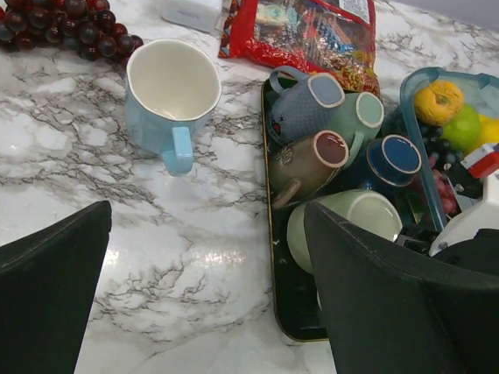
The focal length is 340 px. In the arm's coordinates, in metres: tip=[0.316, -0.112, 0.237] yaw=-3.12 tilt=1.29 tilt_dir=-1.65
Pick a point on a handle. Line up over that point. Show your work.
Handle: at (179, 157)
Where the gripper would land: (146, 268)
Offset right in the image ≈ 0.010 m
Offset up in the image ≈ 0.079 m
Image right, in the arm's axes = (cos(yaw), sin(yaw)) = (cos(-3.12), sin(-3.12)) = (-1.000, -0.022)
Image up, in the arm's axes = (-sin(yaw), cos(yaw)) = (0.022, -1.000)
Move = offset right · image right + offset up · image up = 0.010 · (-1.000, -0.022) + 0.079 · (0.022, -1.000) = (-0.008, -0.079) m
New position = tip + move = (0.316, -0.112) + (-0.008, -0.079) = (0.308, -0.191) m
Length of the move = √((-0.008)² + (-0.079)²) = 0.079 m
Already lined up (within 0.02 m)? 0.079 ≥ 0.02, so no
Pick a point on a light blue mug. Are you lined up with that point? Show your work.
Light blue mug: at (172, 84)
Where the gripper would land: (146, 268)
Offset right in the image ≈ 0.002 m
Offset up in the image ≈ 0.159 m
Image right, in the arm's axes = (cos(yaw), sin(yaw)) = (cos(-3.12), sin(-3.12)) = (-1.000, -0.022)
Image up, in the arm's axes = (-sin(yaw), cos(yaw)) = (0.022, -1.000)
Move = offset right · image right + offset up · image up = 0.002 · (-1.000, -0.022) + 0.159 · (0.022, -1.000) = (0.001, -0.159) m
New position = tip + move = (0.316, -0.112) + (0.001, -0.159) = (0.317, -0.271) m
Length of the move = √(0.001² + (-0.159)²) = 0.159 m
Lined up (within 0.02 m)? 0.159 ≥ 0.02, so no
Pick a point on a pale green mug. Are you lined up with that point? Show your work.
Pale green mug: at (365, 208)
Where the gripper would land: (146, 268)
Offset right in the image ≈ 0.186 m
Offset up in the image ≈ 0.048 m
Image right, in the arm's axes = (cos(yaw), sin(yaw)) = (cos(-3.12), sin(-3.12)) = (-1.000, -0.022)
Image up, in the arm's axes = (-sin(yaw), cos(yaw)) = (0.022, -1.000)
Move = offset right · image right + offset up · image up = 0.186 · (-1.000, -0.022) + 0.048 · (0.022, -1.000) = (-0.185, -0.052) m
New position = tip + move = (0.316, -0.112) + (-0.185, -0.052) = (0.131, -0.164) m
Length of the move = √((-0.185)² + (-0.052)²) = 0.192 m
Lined up (within 0.02 m)? 0.192 ≥ 0.02, so no
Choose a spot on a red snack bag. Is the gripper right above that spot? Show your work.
Red snack bag: at (299, 17)
Where the gripper would land: (146, 268)
Offset right in the image ≈ 0.177 m
Offset up in the image ≈ 0.335 m
Image right, in the arm's axes = (cos(yaw), sin(yaw)) = (cos(-3.12), sin(-3.12)) = (-1.000, -0.022)
Image up, in the arm's axes = (-sin(yaw), cos(yaw)) = (0.022, -1.000)
Move = offset right · image right + offset up · image up = 0.177 · (-1.000, -0.022) + 0.335 · (0.022, -1.000) = (-0.170, -0.339) m
New position = tip + move = (0.316, -0.112) + (-0.170, -0.339) = (0.146, -0.451) m
Length of the move = √((-0.170)² + (-0.339)²) = 0.379 m
Lined up (within 0.02 m)? 0.379 ≥ 0.02, so no
